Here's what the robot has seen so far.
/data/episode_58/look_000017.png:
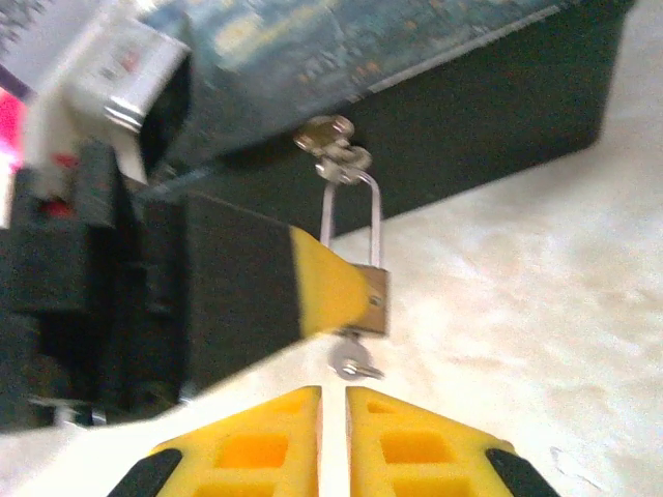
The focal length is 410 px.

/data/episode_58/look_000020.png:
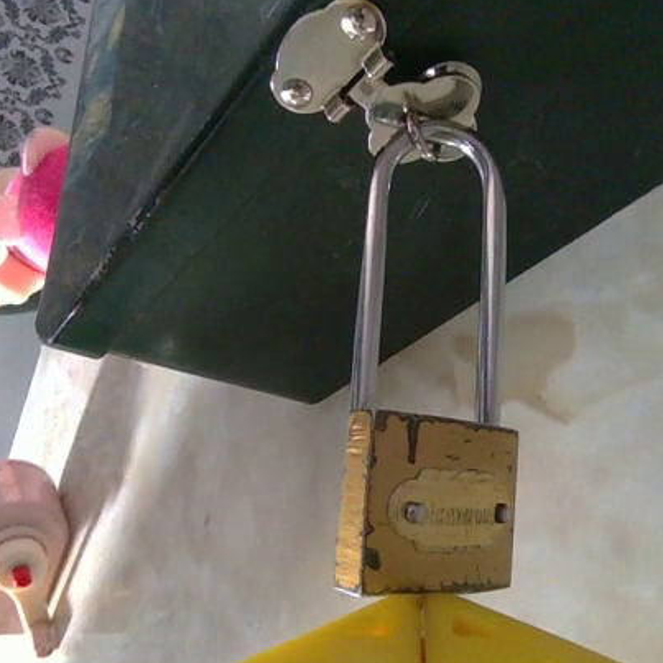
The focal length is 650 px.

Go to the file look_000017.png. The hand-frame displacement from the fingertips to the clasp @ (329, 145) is 0.1 centimeters left, 4.0 centimeters up and 9.6 centimeters forward.
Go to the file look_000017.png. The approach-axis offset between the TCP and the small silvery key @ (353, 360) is 4.6 centimeters.
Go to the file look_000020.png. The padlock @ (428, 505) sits 1.8 centimeters from the gripper's fingertips.
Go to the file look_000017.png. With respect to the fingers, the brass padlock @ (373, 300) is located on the right.
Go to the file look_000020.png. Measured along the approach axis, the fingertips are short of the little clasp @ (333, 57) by 4.4 centimeters.
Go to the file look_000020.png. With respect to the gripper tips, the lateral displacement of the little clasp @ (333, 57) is 1.3 centimeters left.
